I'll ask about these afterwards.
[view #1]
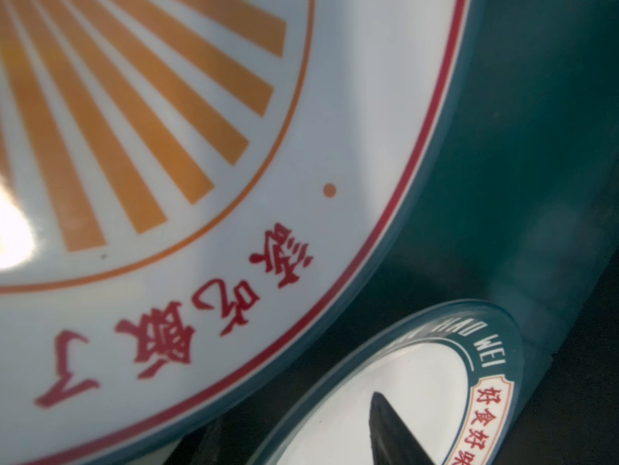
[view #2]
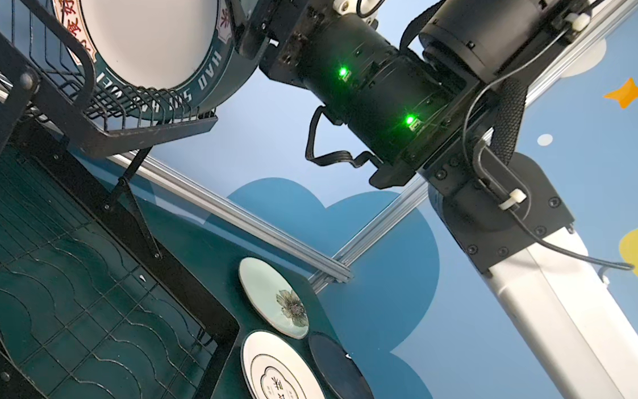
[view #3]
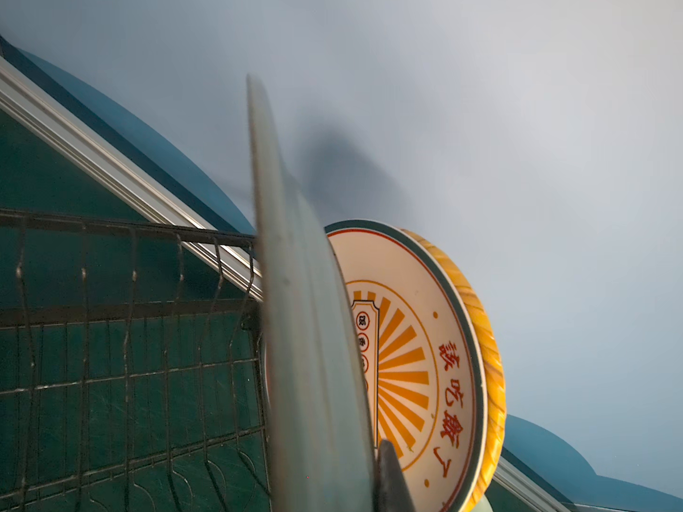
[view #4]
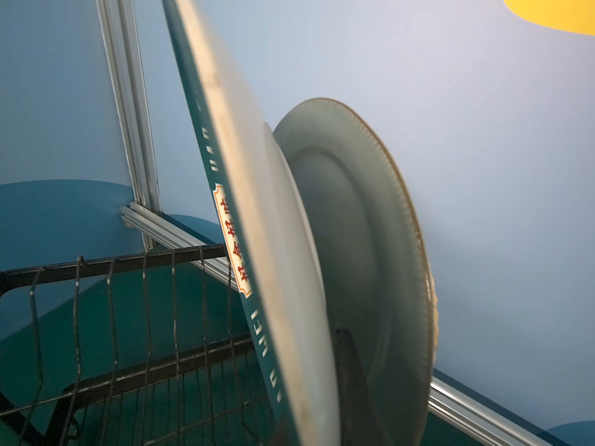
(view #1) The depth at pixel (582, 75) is 142 millimetres.
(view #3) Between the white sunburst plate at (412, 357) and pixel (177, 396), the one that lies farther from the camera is pixel (177, 396).
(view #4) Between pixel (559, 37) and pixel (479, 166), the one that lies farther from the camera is pixel (479, 166).
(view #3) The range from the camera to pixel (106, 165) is 350 millimetres.
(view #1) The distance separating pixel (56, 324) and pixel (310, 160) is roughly 65 millimetres.
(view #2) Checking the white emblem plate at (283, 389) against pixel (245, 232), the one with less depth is the white emblem plate at (283, 389).
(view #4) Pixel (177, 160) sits 485 millimetres from the camera.
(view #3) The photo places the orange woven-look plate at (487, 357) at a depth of 128 millimetres.
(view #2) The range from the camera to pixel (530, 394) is 790 millimetres.
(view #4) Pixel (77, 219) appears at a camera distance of 478 millimetres.
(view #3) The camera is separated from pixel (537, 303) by 316 millimetres.
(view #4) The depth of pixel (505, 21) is 192 millimetres.
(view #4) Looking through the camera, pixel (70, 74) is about 383 millimetres away.
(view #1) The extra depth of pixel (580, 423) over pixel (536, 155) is 23 millimetres.
